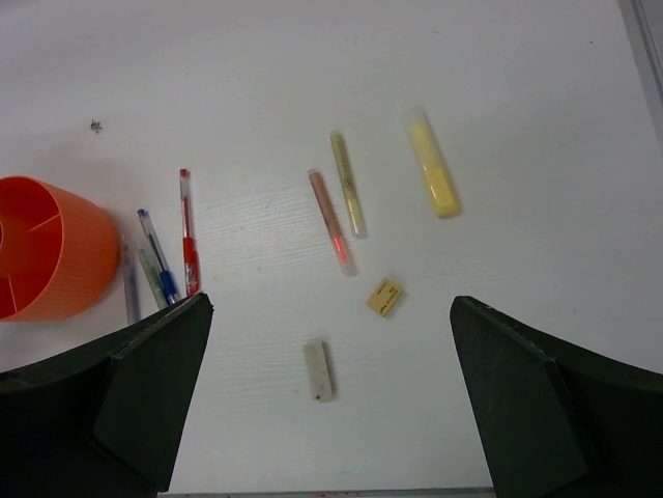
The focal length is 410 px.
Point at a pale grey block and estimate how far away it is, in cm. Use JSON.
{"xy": [319, 369], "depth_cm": 39.2}
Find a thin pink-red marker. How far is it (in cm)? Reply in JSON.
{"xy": [332, 220], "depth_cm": 42.3}
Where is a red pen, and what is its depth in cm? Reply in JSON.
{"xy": [188, 233], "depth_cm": 45.9}
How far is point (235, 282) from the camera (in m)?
0.439
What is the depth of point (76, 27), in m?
0.562
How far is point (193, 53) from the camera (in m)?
0.508
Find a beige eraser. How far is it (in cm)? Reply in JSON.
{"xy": [383, 296], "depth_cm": 39.1}
